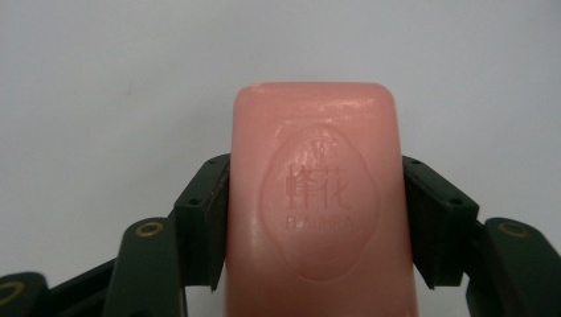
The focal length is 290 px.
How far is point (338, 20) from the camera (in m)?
0.159
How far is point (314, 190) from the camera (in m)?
0.071
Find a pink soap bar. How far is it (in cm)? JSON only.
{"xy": [320, 264], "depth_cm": 6.8}
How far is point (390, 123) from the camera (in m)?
0.078
